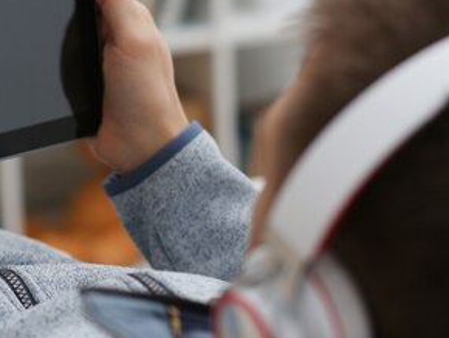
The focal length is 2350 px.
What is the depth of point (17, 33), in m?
1.830
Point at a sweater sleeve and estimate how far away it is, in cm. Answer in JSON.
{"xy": [188, 208], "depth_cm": 178.9}
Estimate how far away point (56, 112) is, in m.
1.830
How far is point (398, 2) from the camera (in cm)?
138.2
